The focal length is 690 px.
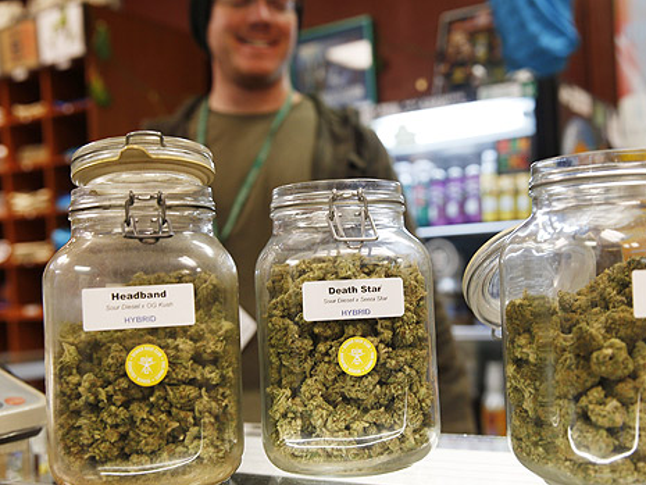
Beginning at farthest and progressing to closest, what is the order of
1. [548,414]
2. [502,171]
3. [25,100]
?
[25,100] → [502,171] → [548,414]

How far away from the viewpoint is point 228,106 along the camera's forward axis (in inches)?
66.4

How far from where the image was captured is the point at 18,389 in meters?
0.90

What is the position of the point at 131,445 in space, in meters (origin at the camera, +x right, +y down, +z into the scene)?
(-0.18, 0.19, 0.66)

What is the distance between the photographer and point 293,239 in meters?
0.76

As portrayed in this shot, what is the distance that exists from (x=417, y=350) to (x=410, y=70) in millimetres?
3057

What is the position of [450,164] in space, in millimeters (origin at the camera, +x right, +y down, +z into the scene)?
(549, -334, 2934)

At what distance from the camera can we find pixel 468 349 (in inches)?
104

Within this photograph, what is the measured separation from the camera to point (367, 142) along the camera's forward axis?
62.2 inches

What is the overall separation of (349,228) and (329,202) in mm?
38

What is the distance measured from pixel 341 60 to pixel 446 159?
111 cm

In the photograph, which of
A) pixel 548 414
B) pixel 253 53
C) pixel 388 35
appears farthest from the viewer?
pixel 388 35

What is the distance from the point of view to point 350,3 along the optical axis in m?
3.80

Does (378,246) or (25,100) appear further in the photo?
(25,100)

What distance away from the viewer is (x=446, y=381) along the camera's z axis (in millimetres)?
1514

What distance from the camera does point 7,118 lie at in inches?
177

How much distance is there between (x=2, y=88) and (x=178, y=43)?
46.2 inches

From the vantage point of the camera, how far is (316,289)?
684 mm

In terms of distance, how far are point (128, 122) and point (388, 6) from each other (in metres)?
1.64

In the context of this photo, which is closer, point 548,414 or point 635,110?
point 548,414

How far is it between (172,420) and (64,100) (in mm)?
4076

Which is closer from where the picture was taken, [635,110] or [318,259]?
[318,259]

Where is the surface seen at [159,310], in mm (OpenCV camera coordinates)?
(-158, 66, 671)
